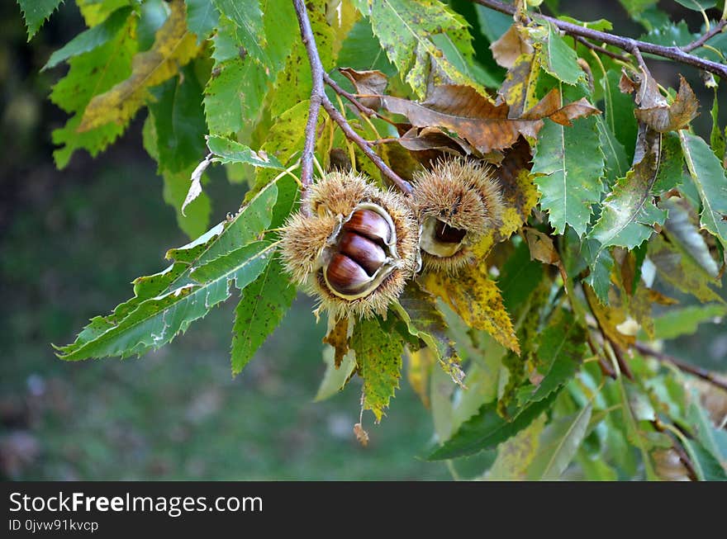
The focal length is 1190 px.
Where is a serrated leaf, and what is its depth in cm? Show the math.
Position in the image: (182, 286)
Edges: (65, 359), (277, 192)
Apparent size = √((277 − 65)² + (359 − 192)²) = 270 px
Real size ≈ 14.2 cm
Depth = focal length × real size ÷ apparent size = 1190 × 14.2 ÷ 270 = 62.6 cm
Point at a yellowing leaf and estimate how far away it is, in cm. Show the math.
Position in the image: (475, 302)
Edges: (429, 273), (519, 342)
Apparent size = √((519 − 429)² + (342 − 273)²) = 113 px
Real size ≈ 6.6 cm
Depth = focal length × real size ÷ apparent size = 1190 × 6.6 ÷ 113 = 69.5 cm
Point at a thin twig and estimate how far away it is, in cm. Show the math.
Position in the image: (365, 147)
Edges: (323, 100), (409, 193)
Apparent size = √((409 − 323)² + (193 − 100)²) = 127 px
Real size ≈ 6.9 cm
Depth = focal length × real size ÷ apparent size = 1190 × 6.9 ÷ 127 = 64.7 cm
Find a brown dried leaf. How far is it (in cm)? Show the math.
Position in the image: (477, 116)
Edges: (383, 106), (591, 113)
Apparent size = √((591 − 383)² + (113 − 106)²) = 208 px
Real size ≈ 11.6 cm
Depth = focal length × real size ÷ apparent size = 1190 × 11.6 ÷ 208 = 66.4 cm
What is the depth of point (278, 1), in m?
0.70
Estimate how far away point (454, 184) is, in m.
0.65
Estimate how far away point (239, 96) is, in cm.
70.7
